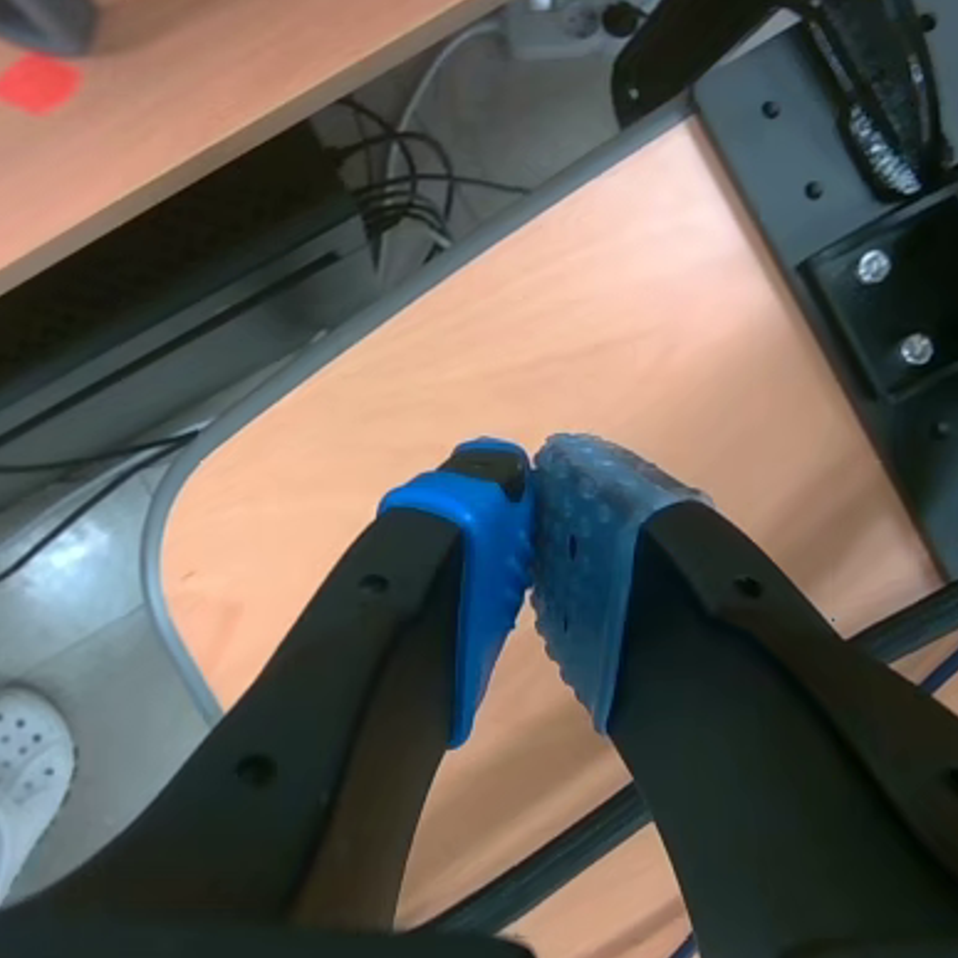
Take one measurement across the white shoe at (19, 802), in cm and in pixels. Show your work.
True size ≈ 19.0 cm
Edges: (19, 686), (19, 867)
Size in pixels = 867 − 686 = 181 px
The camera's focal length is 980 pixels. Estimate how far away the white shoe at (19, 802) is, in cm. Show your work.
Depth = focal length × true size / size in pixels = 980 × 19.0 / 181 = 102.9 cm
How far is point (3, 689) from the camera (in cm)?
100.2
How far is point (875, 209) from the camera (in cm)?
31.5
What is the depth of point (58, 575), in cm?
100.4
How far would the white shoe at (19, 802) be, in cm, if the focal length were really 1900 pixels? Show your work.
Depth = focal length × true size / size in pixels = 1900 × 19.0 / 181 = 199.4 cm
